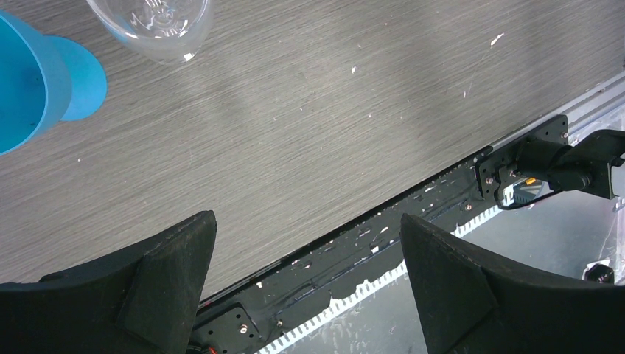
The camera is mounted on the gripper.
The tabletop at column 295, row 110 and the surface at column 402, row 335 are 17.1 inches apart.
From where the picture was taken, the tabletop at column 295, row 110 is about 14.9 inches away.
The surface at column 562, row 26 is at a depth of 19.4 inches.
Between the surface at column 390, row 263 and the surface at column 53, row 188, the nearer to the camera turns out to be the surface at column 53, row 188.
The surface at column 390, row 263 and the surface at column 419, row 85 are 10.6 inches apart.
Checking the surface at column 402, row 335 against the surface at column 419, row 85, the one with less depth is the surface at column 419, row 85.
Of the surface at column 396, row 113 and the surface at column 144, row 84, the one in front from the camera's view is the surface at column 144, row 84.
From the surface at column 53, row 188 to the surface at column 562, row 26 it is 28.2 inches.
